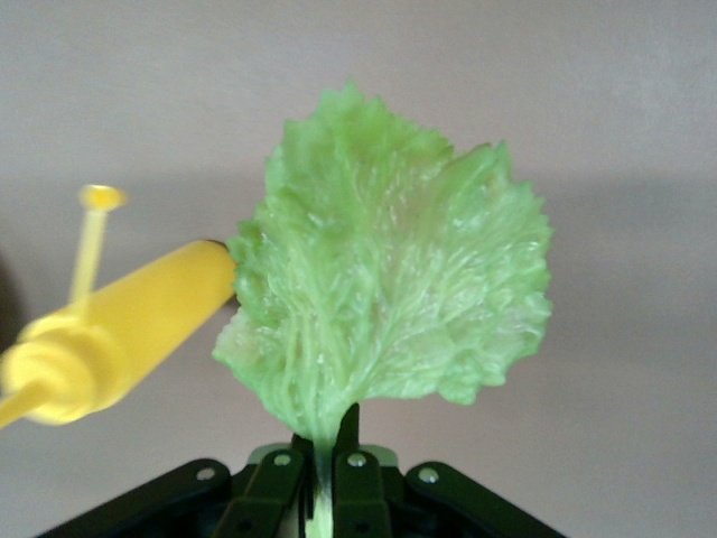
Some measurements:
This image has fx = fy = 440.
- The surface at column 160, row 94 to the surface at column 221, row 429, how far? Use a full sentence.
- The Euclidean distance from the surface at column 160, row 94 to the surface at column 221, row 429 measures 25.3 cm.
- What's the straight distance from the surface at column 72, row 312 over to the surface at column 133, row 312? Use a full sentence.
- Taking depth into account, the surface at column 72, row 312 and the surface at column 133, row 312 are 2.8 cm apart.
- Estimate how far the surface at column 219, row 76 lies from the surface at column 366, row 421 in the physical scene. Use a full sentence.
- Between the surface at column 366, row 421 and the surface at column 219, row 76, the distance is 25.9 cm.
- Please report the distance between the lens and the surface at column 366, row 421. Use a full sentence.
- In camera coordinates, the surface at column 366, row 421 has a depth of 32.7 cm.
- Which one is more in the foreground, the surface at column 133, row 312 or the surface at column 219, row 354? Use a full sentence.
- Looking at the surface at column 133, row 312 and the surface at column 219, row 354, the camera sits closer to the surface at column 219, row 354.
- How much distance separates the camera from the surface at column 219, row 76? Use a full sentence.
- The surface at column 219, row 76 has a depth from the camera of 26.6 cm.
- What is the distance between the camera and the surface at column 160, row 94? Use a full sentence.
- Relative to the camera, the surface at column 160, row 94 sits at a depth of 27.4 cm.
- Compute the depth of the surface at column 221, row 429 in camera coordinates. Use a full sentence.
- From the look of it, the surface at column 221, row 429 is 35.0 cm from the camera.
